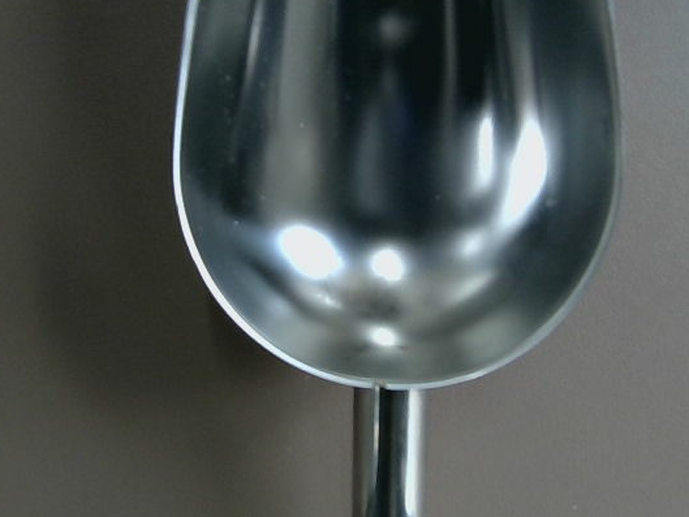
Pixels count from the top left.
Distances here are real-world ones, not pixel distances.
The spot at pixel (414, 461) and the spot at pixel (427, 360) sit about 25 mm from each other.
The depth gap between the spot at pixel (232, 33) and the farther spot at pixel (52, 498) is 48 mm.
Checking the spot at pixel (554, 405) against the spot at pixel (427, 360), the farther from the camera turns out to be the spot at pixel (554, 405).
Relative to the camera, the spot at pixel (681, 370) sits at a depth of 187 mm.
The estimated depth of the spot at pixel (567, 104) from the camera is 141 mm.
